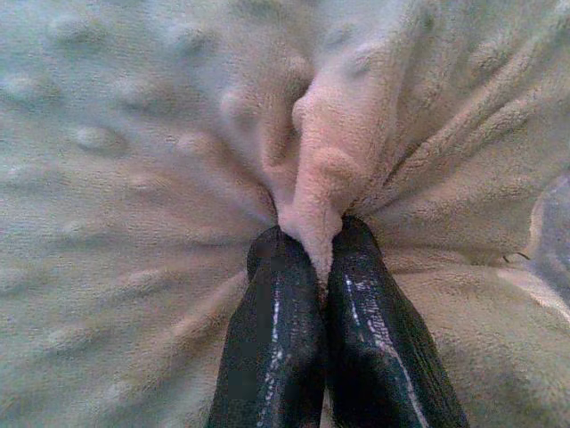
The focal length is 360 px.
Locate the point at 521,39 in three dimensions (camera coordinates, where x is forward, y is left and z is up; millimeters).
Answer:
(79, -51, 36)

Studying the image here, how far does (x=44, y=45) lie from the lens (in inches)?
3.27

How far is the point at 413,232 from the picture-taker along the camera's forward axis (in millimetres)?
98

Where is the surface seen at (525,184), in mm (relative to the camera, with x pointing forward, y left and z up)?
(94, -61, 6)

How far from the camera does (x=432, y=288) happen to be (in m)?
0.096

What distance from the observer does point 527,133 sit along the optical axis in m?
0.089

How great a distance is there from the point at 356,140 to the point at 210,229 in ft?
0.155

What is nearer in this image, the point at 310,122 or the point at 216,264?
the point at 310,122

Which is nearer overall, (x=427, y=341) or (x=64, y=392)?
(x=427, y=341)

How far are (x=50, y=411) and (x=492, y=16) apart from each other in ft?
0.455

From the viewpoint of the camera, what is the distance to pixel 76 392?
9.0cm

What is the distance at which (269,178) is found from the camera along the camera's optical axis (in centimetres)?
9.2

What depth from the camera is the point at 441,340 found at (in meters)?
0.081

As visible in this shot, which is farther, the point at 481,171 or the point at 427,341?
the point at 481,171

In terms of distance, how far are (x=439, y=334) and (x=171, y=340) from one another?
66mm

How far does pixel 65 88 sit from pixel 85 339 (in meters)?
0.062

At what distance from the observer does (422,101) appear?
0.273 ft

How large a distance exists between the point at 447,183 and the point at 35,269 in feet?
0.358

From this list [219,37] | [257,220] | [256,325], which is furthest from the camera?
[257,220]

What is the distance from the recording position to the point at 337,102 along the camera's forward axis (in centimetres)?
7.7

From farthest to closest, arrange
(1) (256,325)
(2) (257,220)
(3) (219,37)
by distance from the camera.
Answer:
(2) (257,220), (3) (219,37), (1) (256,325)

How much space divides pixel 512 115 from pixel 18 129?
0.401 feet

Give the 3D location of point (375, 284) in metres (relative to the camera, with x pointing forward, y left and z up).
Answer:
(0.064, -0.016, -0.013)
